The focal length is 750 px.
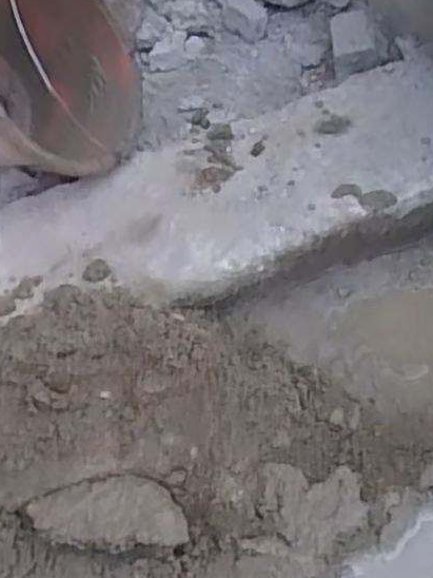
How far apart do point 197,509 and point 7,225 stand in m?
0.39

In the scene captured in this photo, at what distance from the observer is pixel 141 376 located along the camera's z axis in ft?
2.42

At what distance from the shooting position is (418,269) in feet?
2.92

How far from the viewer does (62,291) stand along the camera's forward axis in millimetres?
802

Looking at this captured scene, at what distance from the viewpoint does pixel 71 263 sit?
0.82 meters

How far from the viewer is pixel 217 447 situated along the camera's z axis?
2.416 feet

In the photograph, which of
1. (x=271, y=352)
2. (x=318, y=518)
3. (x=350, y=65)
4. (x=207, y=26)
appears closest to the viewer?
(x=318, y=518)

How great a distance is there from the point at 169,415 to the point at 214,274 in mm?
158

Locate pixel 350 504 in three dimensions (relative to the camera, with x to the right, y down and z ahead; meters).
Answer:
(0.133, 0.213, 0.728)

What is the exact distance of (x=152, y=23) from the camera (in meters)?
1.14

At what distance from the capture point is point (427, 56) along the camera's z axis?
96.0cm

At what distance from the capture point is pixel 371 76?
0.97 metres

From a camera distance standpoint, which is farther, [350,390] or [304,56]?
[304,56]

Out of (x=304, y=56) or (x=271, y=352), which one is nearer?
(x=271, y=352)

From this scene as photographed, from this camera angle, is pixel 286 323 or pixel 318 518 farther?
pixel 286 323

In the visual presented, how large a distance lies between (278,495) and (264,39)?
0.67 metres

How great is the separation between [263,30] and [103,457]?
2.173 ft

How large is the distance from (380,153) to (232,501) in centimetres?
42.7

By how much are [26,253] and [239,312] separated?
9.88 inches

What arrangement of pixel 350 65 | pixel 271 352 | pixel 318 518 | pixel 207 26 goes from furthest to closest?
pixel 207 26
pixel 350 65
pixel 271 352
pixel 318 518

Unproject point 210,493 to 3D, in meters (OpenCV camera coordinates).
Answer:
(-0.005, 0.202, 0.740)

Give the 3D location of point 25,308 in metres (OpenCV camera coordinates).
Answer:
(-0.199, 0.021, 0.807)

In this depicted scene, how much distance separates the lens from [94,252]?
82.3 centimetres
